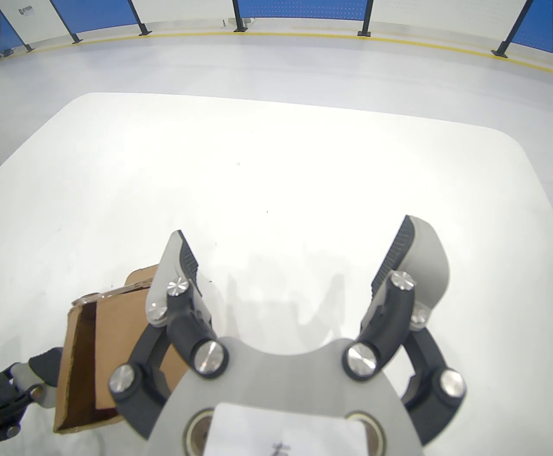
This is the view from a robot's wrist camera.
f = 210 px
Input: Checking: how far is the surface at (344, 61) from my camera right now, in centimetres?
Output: about 201.5 cm
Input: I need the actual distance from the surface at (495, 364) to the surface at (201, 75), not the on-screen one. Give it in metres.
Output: about 2.541 m
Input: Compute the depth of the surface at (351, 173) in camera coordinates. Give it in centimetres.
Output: about 31.2 cm
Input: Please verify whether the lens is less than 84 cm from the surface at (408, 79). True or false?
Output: false
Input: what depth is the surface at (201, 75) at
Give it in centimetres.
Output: about 195.7 cm
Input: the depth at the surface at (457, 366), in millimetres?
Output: about 183 mm
